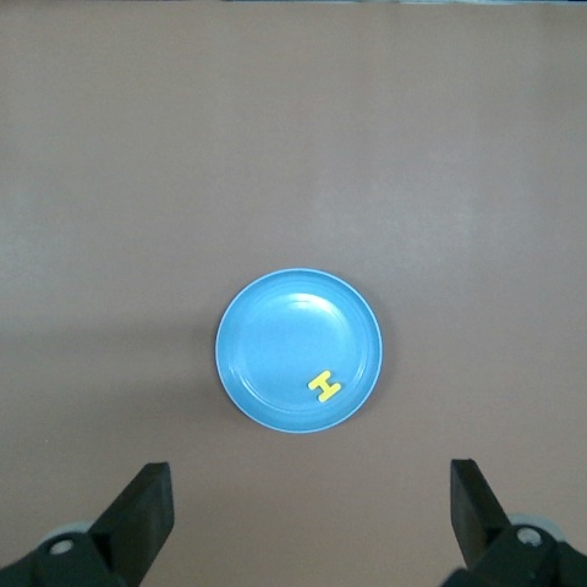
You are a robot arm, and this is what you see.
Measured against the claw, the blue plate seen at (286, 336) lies left.
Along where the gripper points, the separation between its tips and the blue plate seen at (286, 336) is 41.3 centimetres.
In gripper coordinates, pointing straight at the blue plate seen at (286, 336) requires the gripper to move down.
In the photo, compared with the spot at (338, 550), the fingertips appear higher.
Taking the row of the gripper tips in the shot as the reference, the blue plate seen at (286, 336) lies above it.
